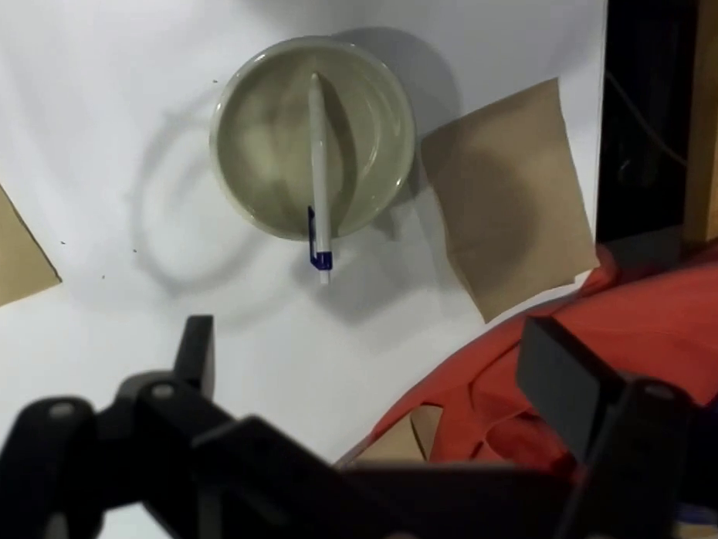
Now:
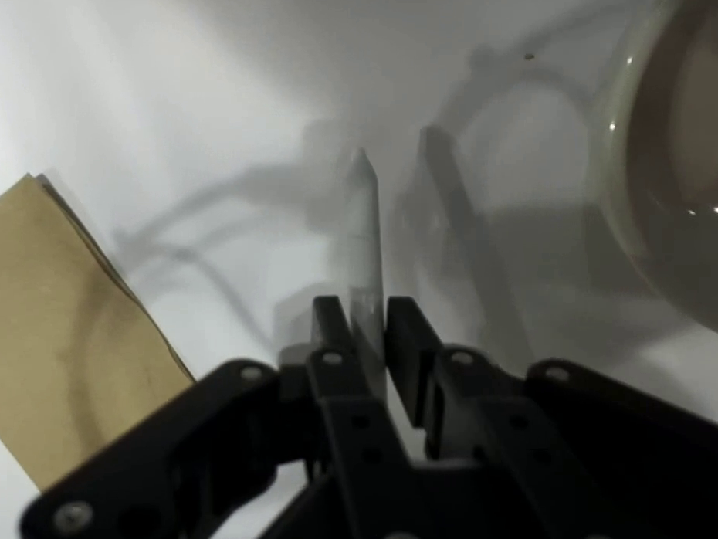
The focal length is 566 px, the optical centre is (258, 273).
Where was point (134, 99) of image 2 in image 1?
out of view
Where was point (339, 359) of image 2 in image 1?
on the gripper
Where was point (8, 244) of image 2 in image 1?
out of view
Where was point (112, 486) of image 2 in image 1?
on the gripper
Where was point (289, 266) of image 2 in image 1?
[86, 169]
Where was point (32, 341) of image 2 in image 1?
out of view
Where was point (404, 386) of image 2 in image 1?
on the gripper
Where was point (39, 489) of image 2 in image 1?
out of view
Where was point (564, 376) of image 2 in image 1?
on the gripper
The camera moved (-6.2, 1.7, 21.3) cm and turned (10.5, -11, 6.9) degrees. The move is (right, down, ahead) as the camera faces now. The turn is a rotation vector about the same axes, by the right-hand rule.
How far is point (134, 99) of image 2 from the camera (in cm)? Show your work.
Match in image 1: out of view, so can't triangulate
Depth ≈ 22.7 cm
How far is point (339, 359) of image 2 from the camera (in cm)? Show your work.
Match in image 1: it moves with the camera, so can't triangulate
Depth ≈ 12.8 cm
